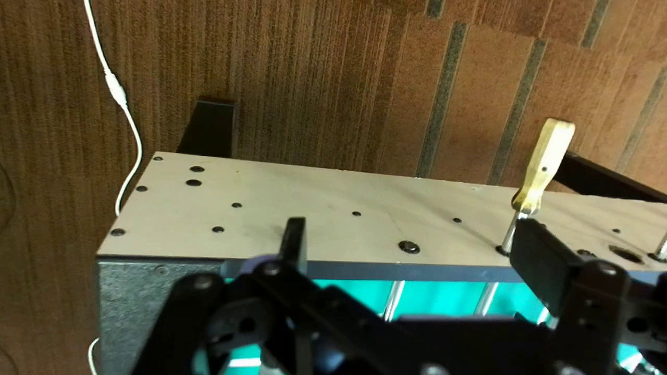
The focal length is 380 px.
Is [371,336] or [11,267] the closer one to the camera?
[371,336]

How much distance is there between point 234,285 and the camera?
115 millimetres

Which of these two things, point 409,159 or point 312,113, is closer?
point 312,113

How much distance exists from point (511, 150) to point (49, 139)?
5.049 ft

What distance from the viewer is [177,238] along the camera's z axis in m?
0.400

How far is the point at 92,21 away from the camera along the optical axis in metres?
0.994

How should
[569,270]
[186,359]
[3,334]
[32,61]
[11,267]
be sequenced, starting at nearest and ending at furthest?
[186,359], [569,270], [32,61], [11,267], [3,334]

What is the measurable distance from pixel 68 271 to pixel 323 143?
0.942 m

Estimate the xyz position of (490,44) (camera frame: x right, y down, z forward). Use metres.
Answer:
(0.513, -0.483, 1.276)

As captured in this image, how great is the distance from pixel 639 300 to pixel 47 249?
58.99 inches

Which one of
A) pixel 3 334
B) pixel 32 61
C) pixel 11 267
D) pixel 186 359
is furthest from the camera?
pixel 3 334

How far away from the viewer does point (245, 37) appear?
42.93 inches

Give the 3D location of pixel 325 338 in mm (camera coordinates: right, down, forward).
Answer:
(-2, 34, 86)

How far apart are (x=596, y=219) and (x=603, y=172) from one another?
713 millimetres

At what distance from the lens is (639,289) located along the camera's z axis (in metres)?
0.115

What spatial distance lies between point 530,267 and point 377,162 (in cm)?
122.1

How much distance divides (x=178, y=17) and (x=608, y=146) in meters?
1.677

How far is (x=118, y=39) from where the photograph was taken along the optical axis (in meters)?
1.026

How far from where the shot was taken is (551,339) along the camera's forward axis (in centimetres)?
7.9

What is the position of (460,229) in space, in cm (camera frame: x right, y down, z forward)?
(18.5, 6.0, 56.8)

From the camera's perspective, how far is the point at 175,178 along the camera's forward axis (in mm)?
530

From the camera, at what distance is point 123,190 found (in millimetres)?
1188
